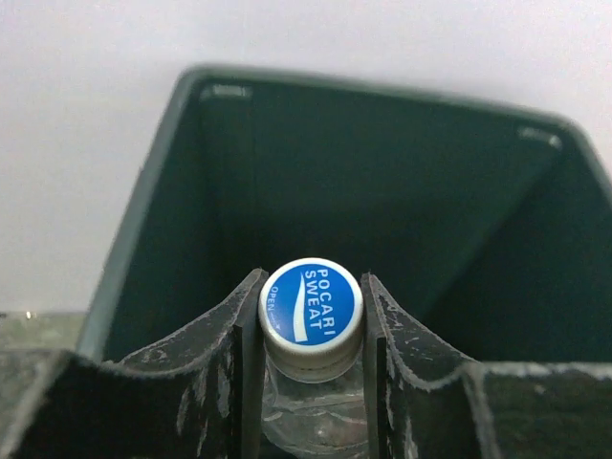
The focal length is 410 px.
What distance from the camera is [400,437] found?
0.208 ft

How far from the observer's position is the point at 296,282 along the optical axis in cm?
11.5

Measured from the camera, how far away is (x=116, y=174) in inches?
15.21

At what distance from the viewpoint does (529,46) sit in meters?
0.313

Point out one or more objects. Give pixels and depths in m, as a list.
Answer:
- blue-and-white cap (311, 311): 0.109 m
- dark green plastic bin (363, 173): 0.364 m

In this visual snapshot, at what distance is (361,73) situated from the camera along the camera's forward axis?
324mm

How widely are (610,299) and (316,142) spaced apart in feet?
0.792

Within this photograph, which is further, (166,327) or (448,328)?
(448,328)

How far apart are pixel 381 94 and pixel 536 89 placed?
0.150 metres

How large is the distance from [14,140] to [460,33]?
0.361m

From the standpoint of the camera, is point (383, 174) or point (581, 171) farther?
point (383, 174)

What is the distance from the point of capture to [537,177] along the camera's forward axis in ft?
1.129

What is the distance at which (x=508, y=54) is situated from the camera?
1.039ft

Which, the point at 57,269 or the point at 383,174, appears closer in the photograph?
the point at 383,174

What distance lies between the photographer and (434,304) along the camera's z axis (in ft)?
1.678

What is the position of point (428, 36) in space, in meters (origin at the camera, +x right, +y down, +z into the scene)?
(0.093, -0.145, 0.304)

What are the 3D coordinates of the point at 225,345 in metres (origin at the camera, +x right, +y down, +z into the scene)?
(-0.016, 0.023, 0.083)

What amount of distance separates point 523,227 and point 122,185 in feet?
1.215
